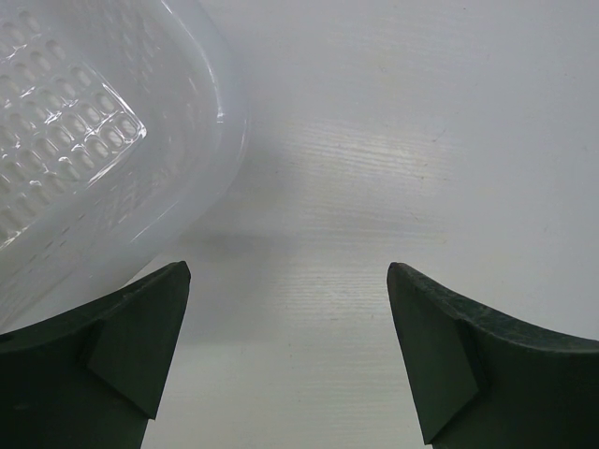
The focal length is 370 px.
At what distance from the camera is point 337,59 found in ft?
0.705

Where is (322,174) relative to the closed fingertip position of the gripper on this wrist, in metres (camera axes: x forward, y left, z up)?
(0.076, -0.018, 0.050)

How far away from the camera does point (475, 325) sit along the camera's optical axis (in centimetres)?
8.2

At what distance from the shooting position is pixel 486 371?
0.073m

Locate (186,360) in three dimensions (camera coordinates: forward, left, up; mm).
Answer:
(226, 72, -81)

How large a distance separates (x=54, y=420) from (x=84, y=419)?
0.033 ft

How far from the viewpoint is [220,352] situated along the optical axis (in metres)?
0.230

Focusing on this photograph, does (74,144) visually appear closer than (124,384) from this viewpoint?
No

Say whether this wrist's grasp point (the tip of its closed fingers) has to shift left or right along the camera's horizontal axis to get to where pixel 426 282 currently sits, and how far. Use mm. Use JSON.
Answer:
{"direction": "right", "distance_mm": 45}

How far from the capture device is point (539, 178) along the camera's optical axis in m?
0.261

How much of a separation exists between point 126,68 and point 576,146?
0.971 ft

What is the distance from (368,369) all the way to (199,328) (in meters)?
0.120

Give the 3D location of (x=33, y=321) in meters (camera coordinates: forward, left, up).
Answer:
(0.109, 0.081, -0.028)

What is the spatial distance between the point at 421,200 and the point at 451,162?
0.033 m

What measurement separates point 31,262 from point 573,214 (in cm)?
36.0

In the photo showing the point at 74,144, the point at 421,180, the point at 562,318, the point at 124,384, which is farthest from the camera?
the point at 562,318

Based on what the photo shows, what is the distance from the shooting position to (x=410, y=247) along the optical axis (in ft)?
0.813

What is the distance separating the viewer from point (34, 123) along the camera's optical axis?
0.185 meters

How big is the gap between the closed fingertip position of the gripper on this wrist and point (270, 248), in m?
0.078

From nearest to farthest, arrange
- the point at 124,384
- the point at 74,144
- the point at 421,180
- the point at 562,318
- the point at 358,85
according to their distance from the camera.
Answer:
the point at 124,384
the point at 74,144
the point at 358,85
the point at 421,180
the point at 562,318

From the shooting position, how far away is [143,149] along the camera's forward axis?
0.199 metres

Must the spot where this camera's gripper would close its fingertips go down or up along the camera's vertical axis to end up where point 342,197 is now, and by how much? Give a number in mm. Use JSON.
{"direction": "up", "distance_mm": 36}

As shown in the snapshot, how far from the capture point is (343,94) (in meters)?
0.220

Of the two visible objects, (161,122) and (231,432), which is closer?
(161,122)

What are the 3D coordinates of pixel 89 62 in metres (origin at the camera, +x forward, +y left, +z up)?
(0.184, 0.108, 0.085)

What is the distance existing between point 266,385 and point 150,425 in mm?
76

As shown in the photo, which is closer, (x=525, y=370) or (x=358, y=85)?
(x=525, y=370)
